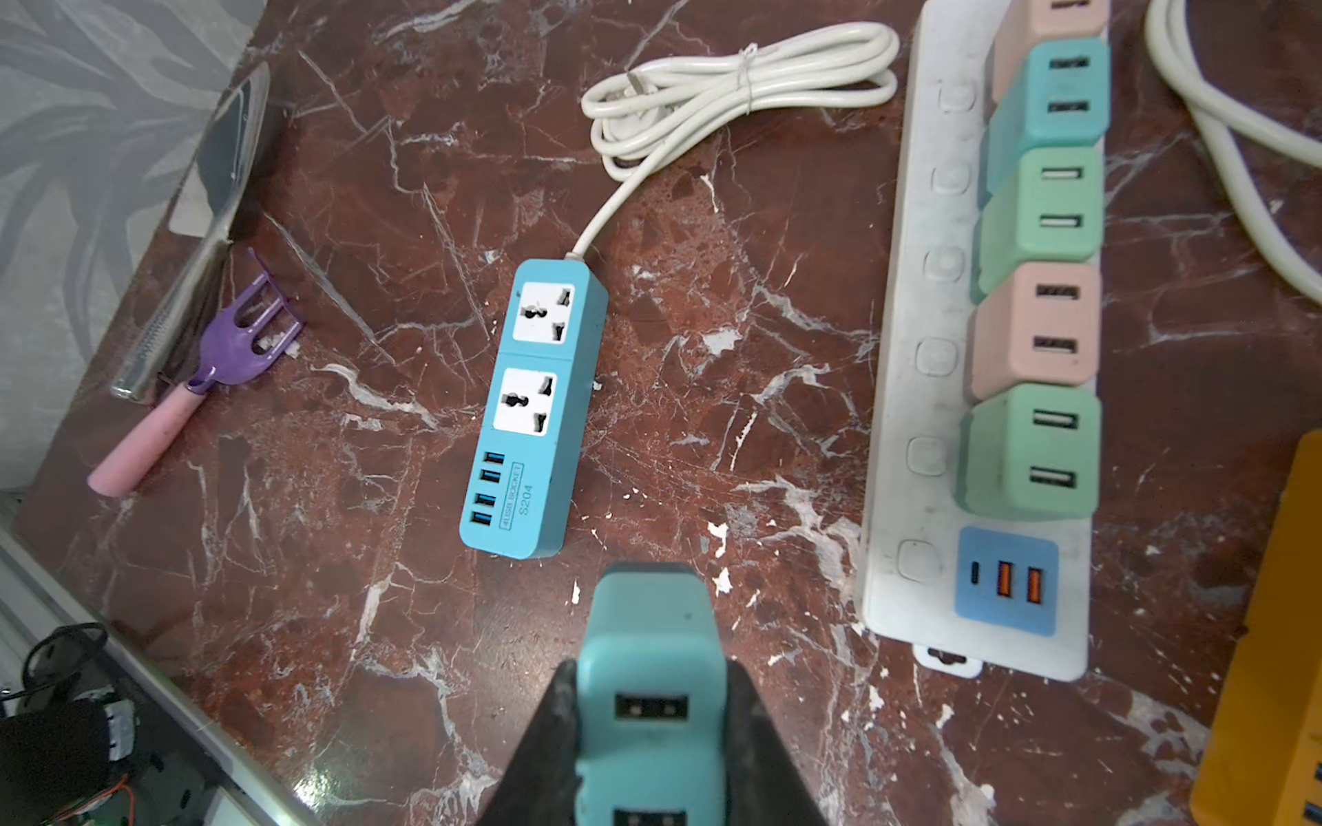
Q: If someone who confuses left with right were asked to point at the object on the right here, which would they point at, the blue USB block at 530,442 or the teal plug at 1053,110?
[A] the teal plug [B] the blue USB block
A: B
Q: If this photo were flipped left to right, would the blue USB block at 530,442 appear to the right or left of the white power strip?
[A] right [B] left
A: A
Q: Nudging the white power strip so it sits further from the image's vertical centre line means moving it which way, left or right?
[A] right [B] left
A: A
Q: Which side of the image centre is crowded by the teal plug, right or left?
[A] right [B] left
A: A
